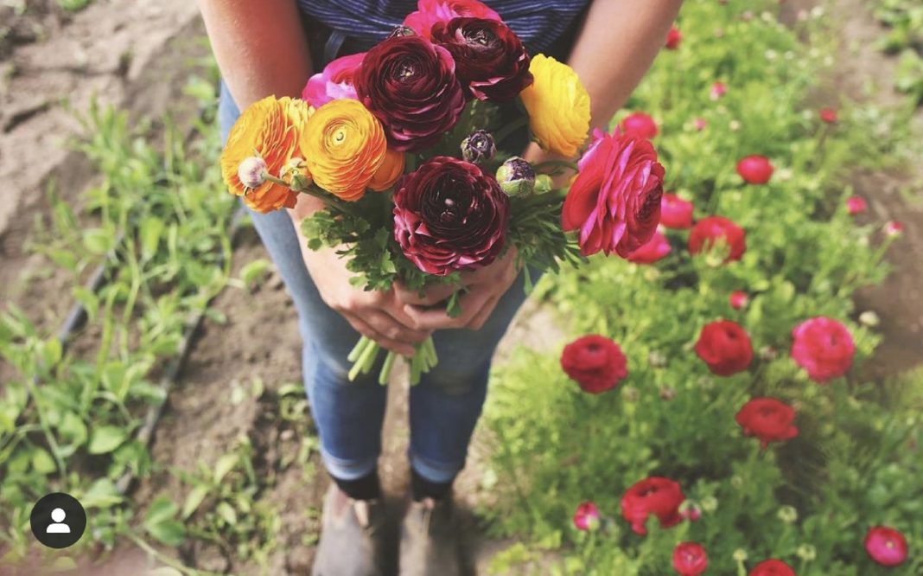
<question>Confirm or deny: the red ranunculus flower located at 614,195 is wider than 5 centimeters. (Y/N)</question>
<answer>Y</answer>
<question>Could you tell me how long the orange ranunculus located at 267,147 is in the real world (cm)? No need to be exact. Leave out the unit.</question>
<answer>8</answer>
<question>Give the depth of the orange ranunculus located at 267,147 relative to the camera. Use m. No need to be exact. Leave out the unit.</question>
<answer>0.84</answer>
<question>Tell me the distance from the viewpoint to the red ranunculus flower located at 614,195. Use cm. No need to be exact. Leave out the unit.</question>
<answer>83</answer>
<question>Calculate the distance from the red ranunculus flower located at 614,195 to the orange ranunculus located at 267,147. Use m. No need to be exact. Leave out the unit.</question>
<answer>0.25</answer>
